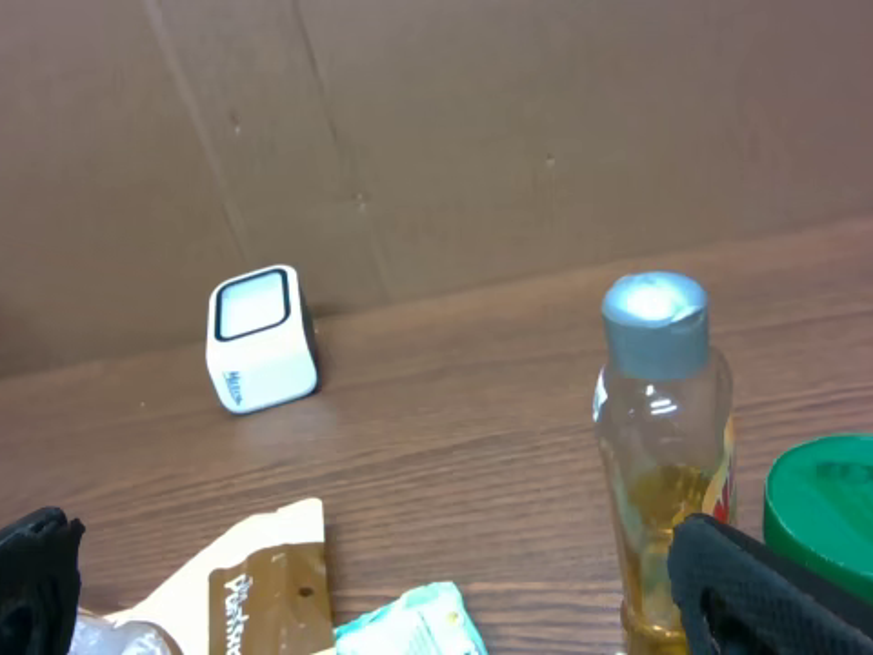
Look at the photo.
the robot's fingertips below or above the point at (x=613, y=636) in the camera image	above
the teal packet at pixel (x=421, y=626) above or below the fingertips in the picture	below
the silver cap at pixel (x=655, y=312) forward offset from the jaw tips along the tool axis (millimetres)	92
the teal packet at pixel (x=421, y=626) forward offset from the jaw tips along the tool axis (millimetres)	109
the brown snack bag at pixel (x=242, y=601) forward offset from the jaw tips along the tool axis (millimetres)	134
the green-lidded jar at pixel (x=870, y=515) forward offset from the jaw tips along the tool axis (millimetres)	74
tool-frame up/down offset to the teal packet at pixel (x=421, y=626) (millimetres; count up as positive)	-158
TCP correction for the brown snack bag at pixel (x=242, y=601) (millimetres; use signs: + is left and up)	+73, -172
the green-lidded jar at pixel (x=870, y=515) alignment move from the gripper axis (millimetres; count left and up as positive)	-153, -62
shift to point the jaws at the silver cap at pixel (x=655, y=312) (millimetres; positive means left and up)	-80, +1
